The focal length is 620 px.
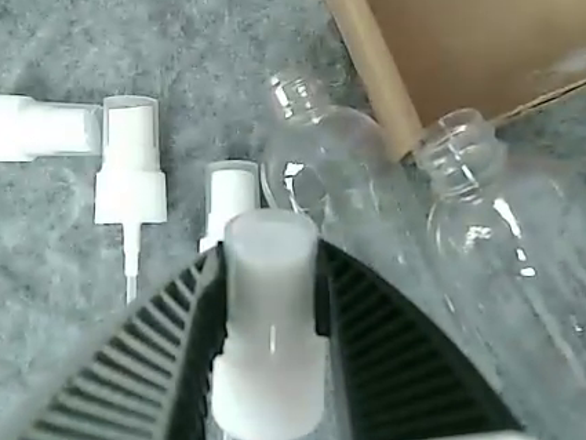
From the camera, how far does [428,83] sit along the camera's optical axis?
0.672 ft

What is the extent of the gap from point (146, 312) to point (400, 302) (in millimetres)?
44

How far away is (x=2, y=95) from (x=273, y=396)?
14.9 cm

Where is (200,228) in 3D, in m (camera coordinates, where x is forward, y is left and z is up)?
(0.210, 0.031, -0.003)

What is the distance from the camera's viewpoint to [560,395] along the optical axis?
192 millimetres

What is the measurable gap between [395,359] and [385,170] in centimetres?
10.8

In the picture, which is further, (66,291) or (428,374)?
(66,291)

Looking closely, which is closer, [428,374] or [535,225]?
[428,374]

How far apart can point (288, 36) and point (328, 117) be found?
0.100 ft

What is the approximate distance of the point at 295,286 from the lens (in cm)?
12.5

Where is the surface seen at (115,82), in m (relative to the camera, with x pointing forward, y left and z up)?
(0.215, 0.061, 0.048)

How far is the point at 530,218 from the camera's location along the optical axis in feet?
0.631

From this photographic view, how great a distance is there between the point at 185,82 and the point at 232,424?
0.119 m

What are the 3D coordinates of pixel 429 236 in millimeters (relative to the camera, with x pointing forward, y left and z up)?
(198, -44, -5)

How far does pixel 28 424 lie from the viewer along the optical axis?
0.281ft

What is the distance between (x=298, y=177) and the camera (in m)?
0.204

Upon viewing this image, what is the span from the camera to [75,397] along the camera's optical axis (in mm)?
91

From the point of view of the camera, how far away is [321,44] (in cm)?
20.3

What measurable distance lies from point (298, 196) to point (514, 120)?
7.3 centimetres

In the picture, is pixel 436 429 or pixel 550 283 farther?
pixel 550 283

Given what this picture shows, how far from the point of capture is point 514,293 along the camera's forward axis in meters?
0.194
